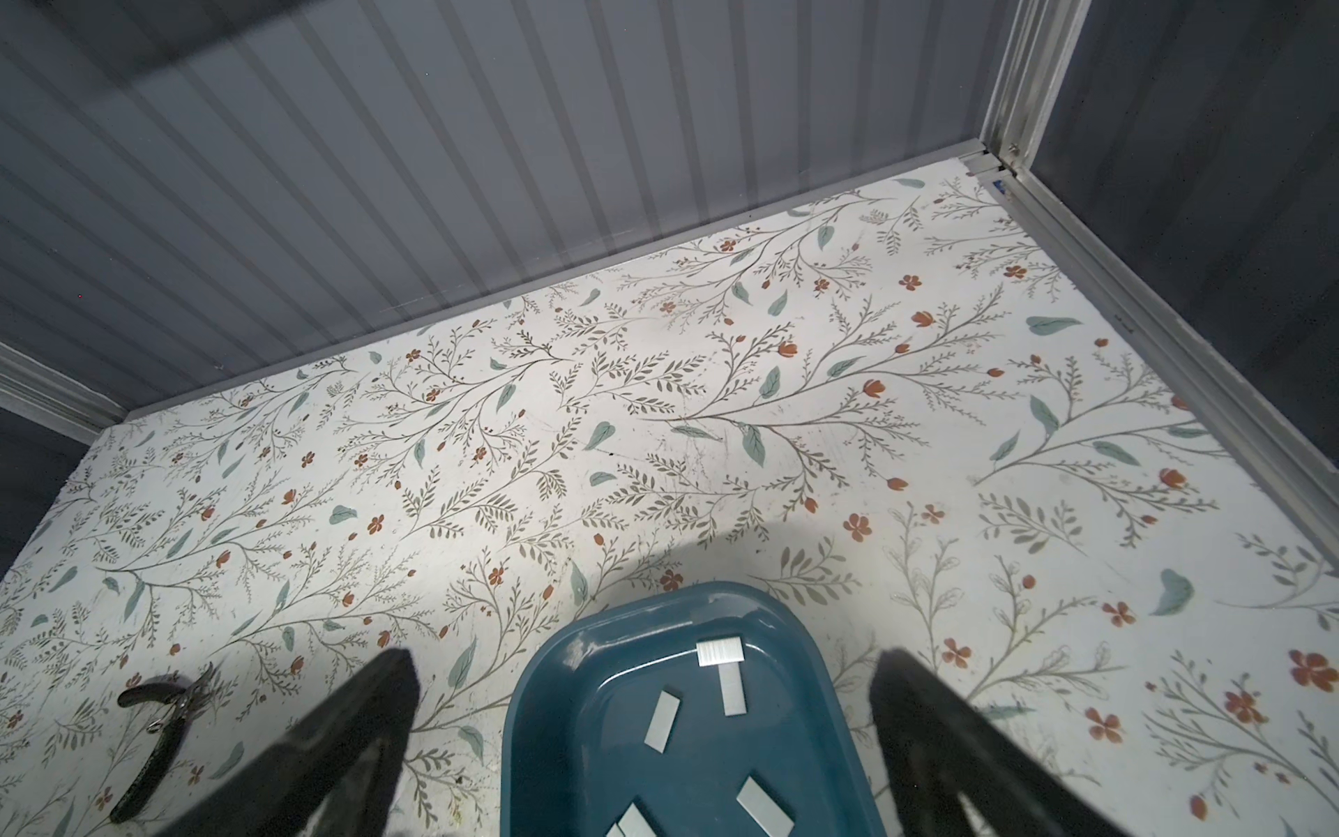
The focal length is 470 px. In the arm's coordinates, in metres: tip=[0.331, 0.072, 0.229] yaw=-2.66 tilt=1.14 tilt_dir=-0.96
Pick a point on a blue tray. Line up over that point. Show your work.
Blue tray: pixel (542, 710)
Where the gripper would land: (746, 750)
Gap right in the image ≈ -0.105 m
Gap up in the image ≈ 0.018 m
Image right, in the arm's axes = (cos(yaw), sin(yaw)) = (cos(-2.66), sin(-2.66)) = (-0.886, -0.463)
Image up, in the arm's axes = (-sin(yaw), cos(yaw)) = (0.463, -0.886)
Move = gap right · image right + gap up · image up = -0.105 · (-0.886, -0.463) + 0.018 · (0.463, -0.886) = (0.101, 0.033) m
Goal = tip + move = (0.331, 0.072) + (0.101, 0.033) = (0.432, 0.105) m
Length of the move = √(0.101² + 0.033²) = 0.106 m
Lined up already (within 0.02 m)? 0.106 ≥ 0.02, so no
